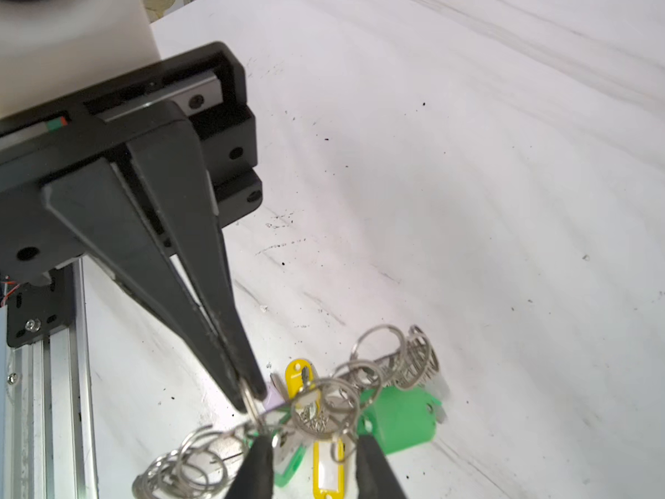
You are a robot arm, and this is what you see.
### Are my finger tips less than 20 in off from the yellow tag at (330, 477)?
yep

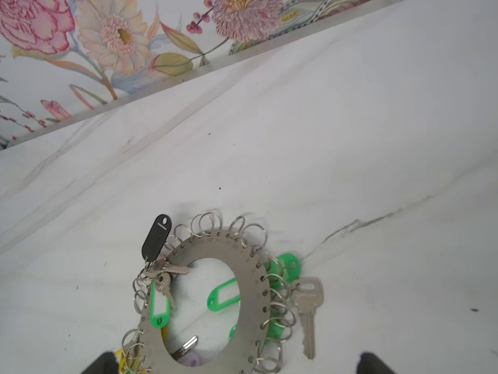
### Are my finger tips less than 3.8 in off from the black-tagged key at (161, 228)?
nope

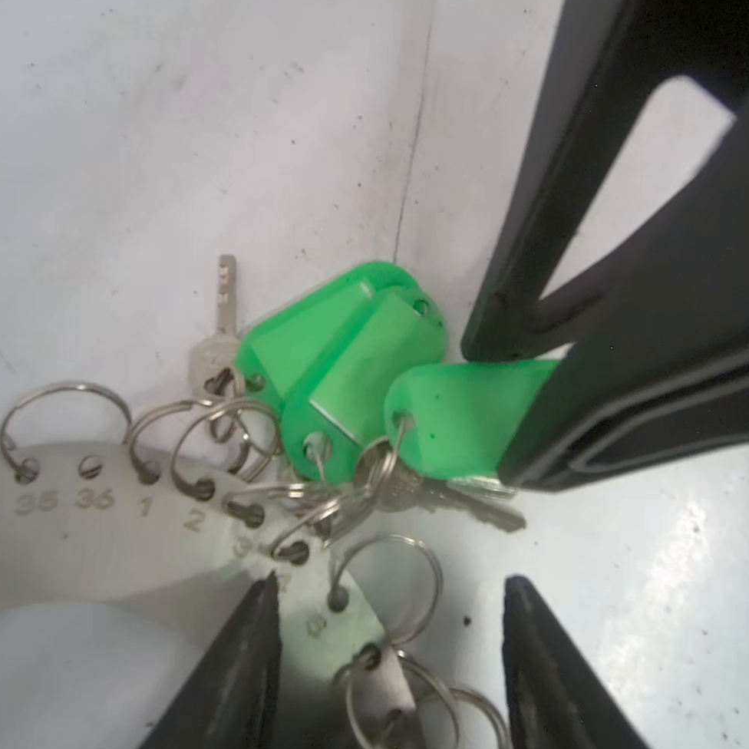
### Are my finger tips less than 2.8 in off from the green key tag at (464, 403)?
yep

